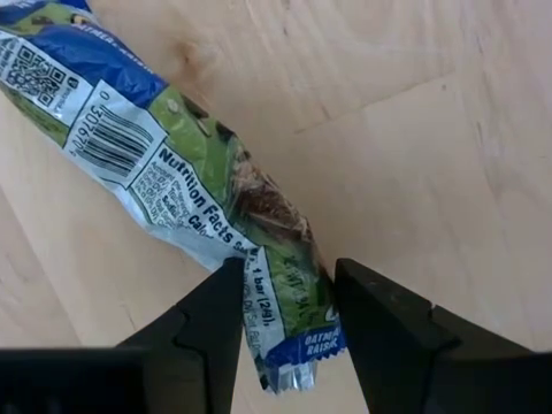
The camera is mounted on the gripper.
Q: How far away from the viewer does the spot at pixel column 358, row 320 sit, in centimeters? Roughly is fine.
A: 9 centimeters
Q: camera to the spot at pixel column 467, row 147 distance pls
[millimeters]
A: 105 millimeters
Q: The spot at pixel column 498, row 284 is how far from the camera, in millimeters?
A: 112 millimeters
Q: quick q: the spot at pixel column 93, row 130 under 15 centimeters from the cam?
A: yes
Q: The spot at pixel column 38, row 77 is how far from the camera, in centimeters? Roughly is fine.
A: 8 centimeters
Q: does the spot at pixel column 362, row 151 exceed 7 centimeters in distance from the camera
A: yes
